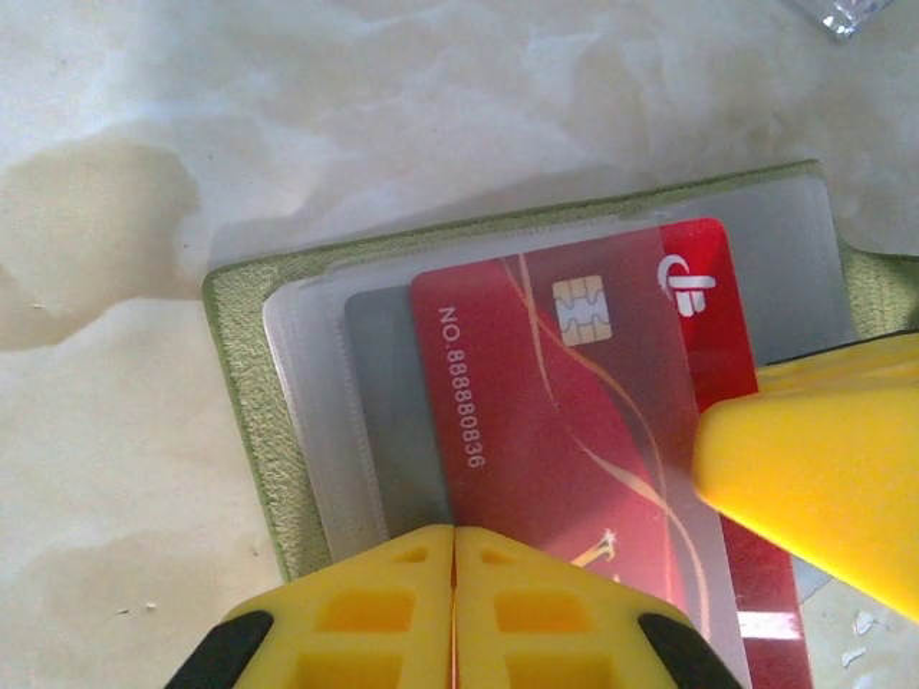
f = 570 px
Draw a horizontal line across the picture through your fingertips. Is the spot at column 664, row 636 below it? Yes
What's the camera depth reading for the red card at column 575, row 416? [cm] 9.0 cm
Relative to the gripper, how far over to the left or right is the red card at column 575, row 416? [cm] 1.9 cm to the right
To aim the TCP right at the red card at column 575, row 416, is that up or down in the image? Up
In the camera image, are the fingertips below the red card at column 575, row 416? Yes
